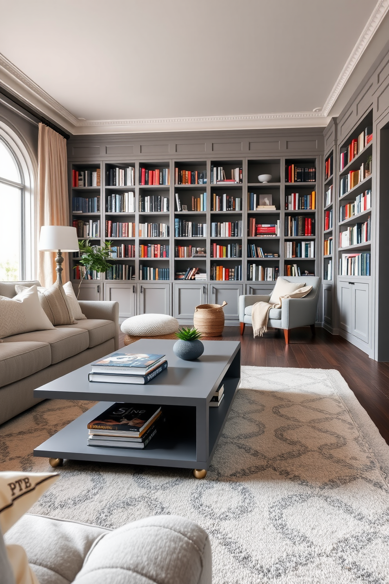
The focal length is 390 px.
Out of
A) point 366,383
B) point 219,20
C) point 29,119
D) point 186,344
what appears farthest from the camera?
point 29,119

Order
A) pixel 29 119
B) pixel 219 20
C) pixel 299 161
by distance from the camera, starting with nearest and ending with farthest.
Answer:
pixel 219 20
pixel 29 119
pixel 299 161

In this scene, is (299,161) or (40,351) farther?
(299,161)

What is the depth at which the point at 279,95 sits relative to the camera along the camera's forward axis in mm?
5059

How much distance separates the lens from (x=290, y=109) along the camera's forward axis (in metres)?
5.51

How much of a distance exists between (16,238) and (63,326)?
2.62 metres

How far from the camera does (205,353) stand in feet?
7.77

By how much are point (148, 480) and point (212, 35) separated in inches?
154

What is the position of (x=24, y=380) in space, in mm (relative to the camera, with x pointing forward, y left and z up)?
(2283, 987, -514)

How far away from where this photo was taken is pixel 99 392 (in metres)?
1.56

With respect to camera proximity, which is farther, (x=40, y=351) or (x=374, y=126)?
(x=374, y=126)

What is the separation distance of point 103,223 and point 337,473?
5417 mm

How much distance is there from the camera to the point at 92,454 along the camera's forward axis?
5.22 feet

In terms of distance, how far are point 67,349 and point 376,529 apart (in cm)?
215

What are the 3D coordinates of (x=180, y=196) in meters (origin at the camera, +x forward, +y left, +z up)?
(6.47, 0.23, 1.56)

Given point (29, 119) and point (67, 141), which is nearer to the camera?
point (29, 119)

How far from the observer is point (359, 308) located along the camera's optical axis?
14.3 feet

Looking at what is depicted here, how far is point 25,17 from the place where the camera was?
3510mm

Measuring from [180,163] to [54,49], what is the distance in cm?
254

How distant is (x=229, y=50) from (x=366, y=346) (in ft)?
11.0

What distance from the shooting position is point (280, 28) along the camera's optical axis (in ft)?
12.1

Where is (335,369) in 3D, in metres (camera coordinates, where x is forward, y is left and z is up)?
(3.38, -1.21, -0.66)

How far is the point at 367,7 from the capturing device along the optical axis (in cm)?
335
